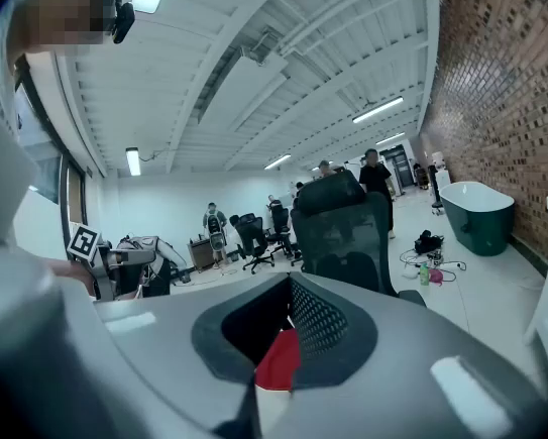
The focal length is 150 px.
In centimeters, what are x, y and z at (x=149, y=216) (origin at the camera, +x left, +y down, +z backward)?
(315.1, 0.7, -338.7)

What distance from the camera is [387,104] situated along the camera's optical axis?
6.723ft

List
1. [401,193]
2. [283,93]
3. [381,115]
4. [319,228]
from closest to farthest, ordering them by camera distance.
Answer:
[319,228] → [283,93] → [381,115] → [401,193]

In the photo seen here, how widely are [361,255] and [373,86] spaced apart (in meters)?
3.444

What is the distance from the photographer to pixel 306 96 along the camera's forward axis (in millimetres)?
2190

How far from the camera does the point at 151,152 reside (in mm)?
2691

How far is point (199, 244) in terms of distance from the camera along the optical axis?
3.617 metres

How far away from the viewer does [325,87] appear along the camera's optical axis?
1935mm

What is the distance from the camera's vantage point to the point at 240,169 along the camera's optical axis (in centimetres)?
479.0

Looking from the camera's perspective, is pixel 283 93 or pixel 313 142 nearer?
pixel 283 93

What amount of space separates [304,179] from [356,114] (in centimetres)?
289.6

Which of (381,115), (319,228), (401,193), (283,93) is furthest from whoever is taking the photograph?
(401,193)

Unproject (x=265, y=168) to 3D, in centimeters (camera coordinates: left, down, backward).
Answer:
(30.0, -177.6, -509.1)

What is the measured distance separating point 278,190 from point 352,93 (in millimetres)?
3722

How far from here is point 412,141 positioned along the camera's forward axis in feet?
11.220

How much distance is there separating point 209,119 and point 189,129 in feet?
2.567

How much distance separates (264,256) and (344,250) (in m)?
2.697

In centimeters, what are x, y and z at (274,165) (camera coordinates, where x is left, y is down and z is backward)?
(1.9, -175.3, -471.3)

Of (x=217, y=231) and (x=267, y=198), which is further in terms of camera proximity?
(x=267, y=198)

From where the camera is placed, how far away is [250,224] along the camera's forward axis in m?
2.723

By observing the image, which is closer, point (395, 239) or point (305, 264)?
point (305, 264)

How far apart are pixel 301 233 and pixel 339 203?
271 millimetres

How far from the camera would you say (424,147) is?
316.6cm
